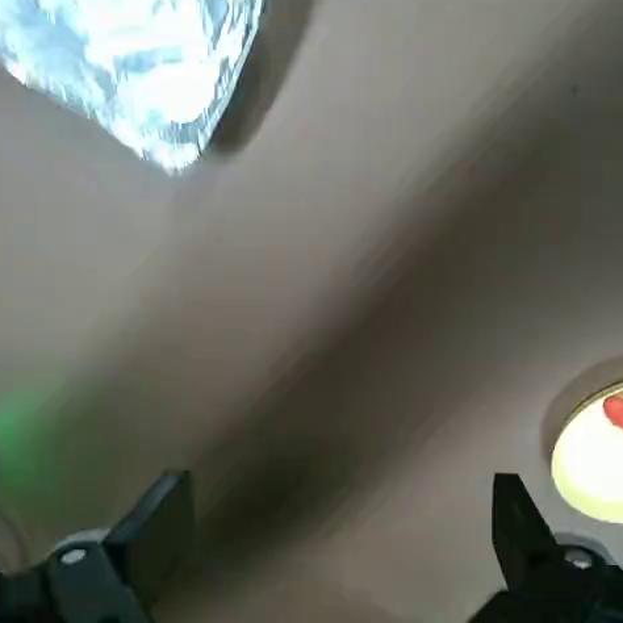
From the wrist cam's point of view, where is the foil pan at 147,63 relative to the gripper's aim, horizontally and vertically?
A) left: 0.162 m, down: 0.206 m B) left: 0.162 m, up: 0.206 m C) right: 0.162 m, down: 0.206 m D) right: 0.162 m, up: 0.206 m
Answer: B
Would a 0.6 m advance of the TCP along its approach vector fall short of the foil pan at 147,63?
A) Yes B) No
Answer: B
